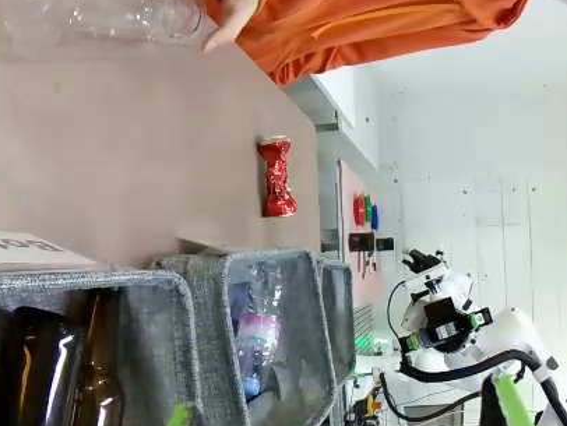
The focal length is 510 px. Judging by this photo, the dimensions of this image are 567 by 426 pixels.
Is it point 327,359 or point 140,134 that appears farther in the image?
point 327,359

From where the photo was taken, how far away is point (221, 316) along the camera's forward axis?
41.8 cm

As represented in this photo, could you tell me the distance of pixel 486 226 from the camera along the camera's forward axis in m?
3.347

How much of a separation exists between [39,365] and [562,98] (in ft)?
12.356

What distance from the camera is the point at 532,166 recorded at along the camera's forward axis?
326.7 centimetres

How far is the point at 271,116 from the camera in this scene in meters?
0.849

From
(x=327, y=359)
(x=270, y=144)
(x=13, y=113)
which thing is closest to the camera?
(x=13, y=113)

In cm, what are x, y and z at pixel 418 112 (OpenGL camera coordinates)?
(97.9, 75.5, -359.7)

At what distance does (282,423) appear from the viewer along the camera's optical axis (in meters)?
0.584

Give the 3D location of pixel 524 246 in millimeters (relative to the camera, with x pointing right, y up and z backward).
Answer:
(1665, -206, -3231)

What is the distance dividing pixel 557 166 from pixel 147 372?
3505 mm

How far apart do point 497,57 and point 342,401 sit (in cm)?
222.6

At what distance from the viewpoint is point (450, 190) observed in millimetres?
3462

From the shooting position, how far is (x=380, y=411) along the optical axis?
2.281 m

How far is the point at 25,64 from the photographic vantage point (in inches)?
12.66

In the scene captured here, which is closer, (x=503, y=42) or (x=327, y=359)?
(x=327, y=359)

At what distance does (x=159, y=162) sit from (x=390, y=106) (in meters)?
3.379

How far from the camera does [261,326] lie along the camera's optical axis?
0.612 m

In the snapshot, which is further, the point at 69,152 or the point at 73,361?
the point at 69,152

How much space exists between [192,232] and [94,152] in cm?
18.4

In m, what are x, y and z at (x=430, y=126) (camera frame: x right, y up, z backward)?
(1.062, 0.647, -3.557)

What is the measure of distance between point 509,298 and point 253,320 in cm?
309.0

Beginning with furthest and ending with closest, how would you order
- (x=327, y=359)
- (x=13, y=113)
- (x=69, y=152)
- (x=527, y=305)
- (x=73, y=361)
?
(x=527, y=305) > (x=327, y=359) > (x=69, y=152) > (x=13, y=113) > (x=73, y=361)
